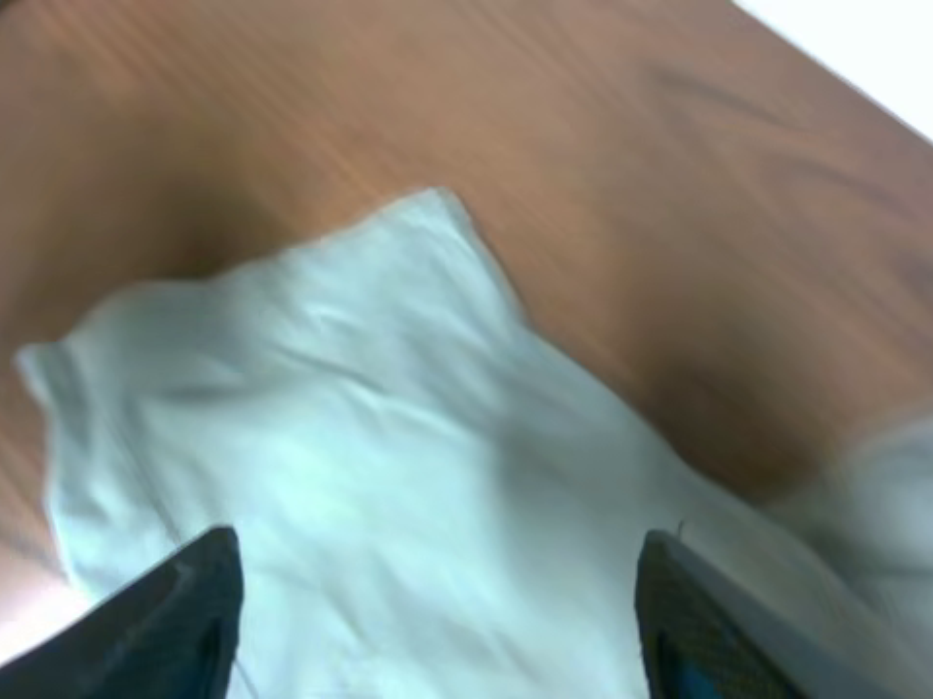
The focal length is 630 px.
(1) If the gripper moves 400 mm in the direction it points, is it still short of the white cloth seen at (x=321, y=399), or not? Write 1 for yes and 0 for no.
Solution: 0
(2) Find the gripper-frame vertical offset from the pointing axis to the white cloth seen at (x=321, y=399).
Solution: down: 82 mm
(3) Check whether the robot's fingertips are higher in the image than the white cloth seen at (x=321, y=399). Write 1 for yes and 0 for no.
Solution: 0
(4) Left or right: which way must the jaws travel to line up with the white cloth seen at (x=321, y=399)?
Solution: left
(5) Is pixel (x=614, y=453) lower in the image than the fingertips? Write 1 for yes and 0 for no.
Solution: 0
